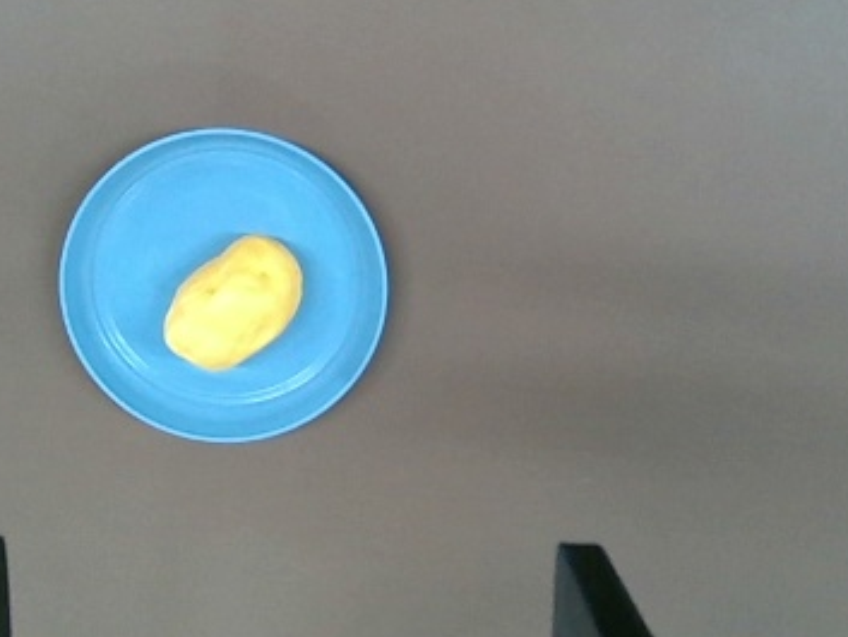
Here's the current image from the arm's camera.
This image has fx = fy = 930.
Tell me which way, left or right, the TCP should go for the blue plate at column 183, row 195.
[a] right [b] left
[b] left
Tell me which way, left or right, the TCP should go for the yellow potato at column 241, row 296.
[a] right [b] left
[b] left
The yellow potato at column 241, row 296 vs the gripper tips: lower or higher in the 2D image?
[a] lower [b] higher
[b] higher
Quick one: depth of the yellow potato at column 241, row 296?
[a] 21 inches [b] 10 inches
[a] 21 inches
